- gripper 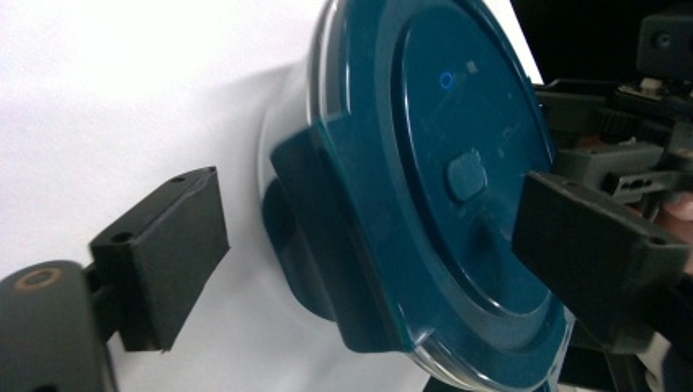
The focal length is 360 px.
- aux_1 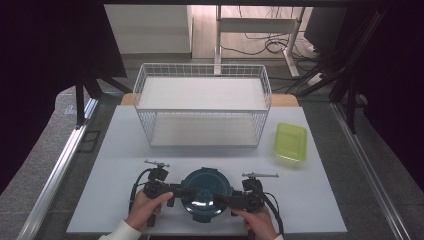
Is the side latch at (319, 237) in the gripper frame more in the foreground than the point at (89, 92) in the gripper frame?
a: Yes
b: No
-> a
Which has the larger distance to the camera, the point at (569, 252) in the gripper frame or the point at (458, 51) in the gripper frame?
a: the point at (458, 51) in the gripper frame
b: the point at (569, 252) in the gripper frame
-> a
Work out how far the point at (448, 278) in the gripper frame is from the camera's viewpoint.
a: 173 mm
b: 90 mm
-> b
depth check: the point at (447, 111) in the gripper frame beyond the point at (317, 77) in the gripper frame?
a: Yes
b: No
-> a
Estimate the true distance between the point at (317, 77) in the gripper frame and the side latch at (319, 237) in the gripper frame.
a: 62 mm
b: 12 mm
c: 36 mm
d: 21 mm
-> c
